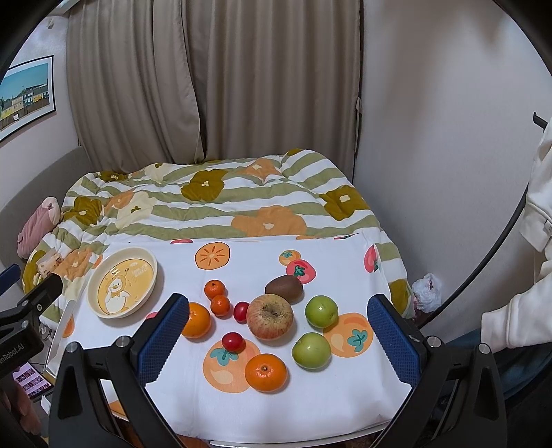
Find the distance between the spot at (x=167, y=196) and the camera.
0.982 metres.
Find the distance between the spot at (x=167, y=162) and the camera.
1.304 metres.
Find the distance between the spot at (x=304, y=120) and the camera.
1.238 metres.
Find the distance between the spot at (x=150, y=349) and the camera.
0.066 metres.
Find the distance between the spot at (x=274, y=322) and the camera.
0.281 metres.
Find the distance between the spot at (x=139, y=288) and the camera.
0.372 metres.
